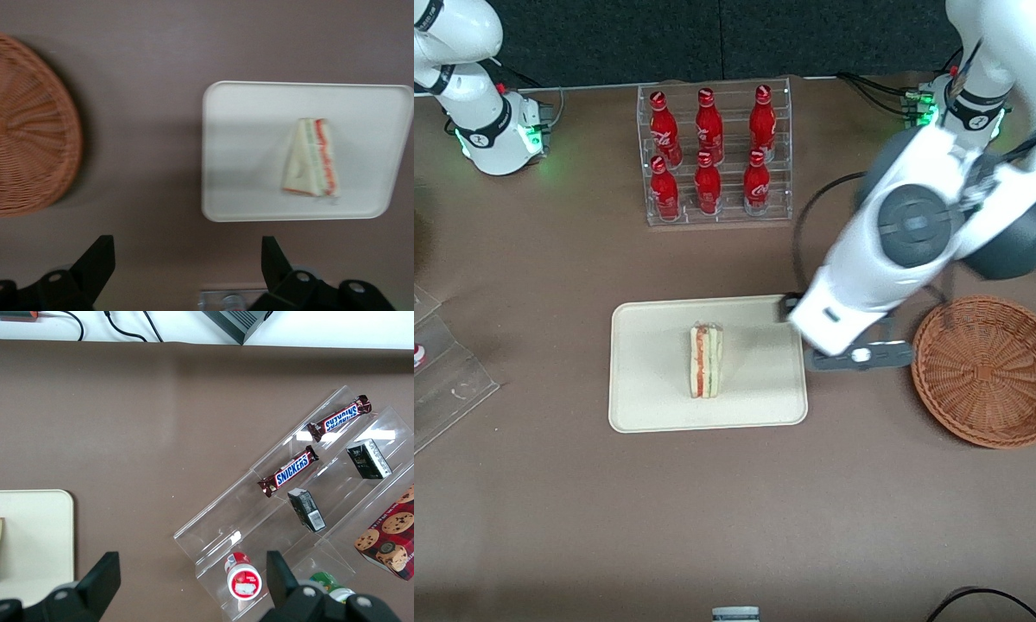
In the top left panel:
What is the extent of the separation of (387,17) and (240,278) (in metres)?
0.560

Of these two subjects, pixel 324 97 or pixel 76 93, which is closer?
pixel 76 93

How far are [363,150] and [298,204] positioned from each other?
0.523 feet

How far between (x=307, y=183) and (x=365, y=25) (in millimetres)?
277

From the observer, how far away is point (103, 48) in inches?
15.56

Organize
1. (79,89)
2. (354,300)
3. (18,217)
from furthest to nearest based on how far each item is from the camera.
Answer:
(18,217) → (79,89) → (354,300)

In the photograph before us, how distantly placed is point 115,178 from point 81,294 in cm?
39.6

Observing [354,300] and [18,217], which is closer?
[354,300]

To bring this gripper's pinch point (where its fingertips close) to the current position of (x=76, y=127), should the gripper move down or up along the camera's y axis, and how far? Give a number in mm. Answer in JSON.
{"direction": "up", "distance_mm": 99}

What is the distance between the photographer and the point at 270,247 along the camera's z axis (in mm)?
129

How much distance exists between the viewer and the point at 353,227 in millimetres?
530

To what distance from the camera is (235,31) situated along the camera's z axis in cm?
40.1

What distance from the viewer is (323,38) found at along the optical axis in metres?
0.412

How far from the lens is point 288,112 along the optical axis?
445 millimetres

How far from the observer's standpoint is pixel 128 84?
0.414 m

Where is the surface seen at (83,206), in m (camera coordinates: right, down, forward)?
(-0.238, 0.090, 0.475)

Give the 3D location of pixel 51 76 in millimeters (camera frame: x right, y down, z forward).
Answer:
(-222, -117, 352)

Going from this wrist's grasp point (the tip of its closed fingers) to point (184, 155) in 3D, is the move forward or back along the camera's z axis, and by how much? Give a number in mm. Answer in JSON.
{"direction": "forward", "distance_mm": 295}

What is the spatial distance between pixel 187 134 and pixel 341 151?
294 millimetres

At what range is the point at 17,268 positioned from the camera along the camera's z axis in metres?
0.506

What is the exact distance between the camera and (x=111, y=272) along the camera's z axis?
143 millimetres

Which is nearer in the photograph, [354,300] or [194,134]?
[354,300]

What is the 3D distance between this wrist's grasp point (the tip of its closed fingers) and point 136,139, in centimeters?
31.5

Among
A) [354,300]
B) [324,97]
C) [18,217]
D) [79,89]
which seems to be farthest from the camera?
[18,217]

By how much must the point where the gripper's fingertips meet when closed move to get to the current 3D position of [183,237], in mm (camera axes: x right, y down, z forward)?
(-40, 107, 347)

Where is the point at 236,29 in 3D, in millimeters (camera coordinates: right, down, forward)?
(43, -208, 400)

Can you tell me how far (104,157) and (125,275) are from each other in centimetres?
26.3
